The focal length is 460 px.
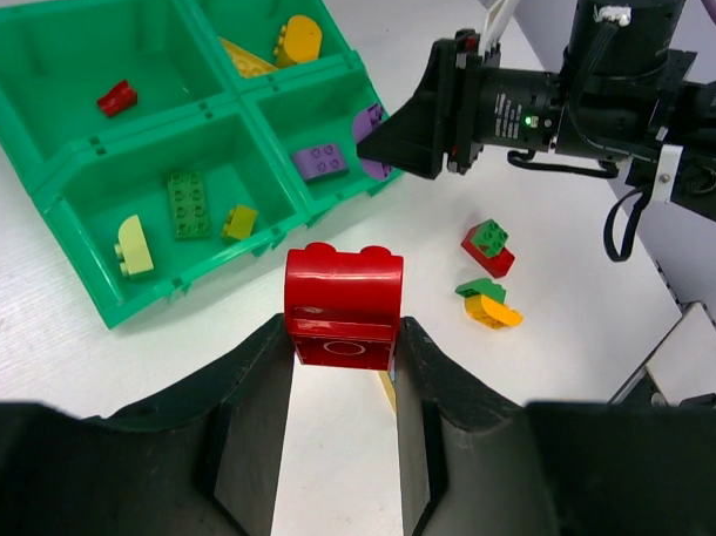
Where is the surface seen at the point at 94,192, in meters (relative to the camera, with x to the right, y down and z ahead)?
(-0.219, -0.062, 0.378)

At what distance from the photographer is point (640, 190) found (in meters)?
0.30

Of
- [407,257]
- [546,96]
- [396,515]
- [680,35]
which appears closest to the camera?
[546,96]

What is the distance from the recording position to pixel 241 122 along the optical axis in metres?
0.40

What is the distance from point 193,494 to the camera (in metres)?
0.06

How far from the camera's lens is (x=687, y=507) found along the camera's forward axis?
29mm

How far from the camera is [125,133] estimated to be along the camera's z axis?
349 mm

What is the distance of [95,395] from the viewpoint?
369mm

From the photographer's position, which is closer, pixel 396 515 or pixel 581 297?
pixel 396 515

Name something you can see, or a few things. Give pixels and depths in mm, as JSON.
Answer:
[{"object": "lime brick", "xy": [134, 246], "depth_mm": 374}, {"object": "red brick", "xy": [342, 307], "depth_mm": 123}, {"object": "green brick", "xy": [188, 203], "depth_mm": 421}]

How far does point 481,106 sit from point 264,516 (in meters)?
0.30

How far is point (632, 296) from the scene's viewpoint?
669 mm

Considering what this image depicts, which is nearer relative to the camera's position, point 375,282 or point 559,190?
point 375,282

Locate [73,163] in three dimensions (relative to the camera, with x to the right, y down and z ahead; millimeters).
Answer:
(-208, -76, 333)

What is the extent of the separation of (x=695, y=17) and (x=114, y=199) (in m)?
0.71

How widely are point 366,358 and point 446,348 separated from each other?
0.39m

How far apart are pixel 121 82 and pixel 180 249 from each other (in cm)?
16.0

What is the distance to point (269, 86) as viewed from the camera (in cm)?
40.4
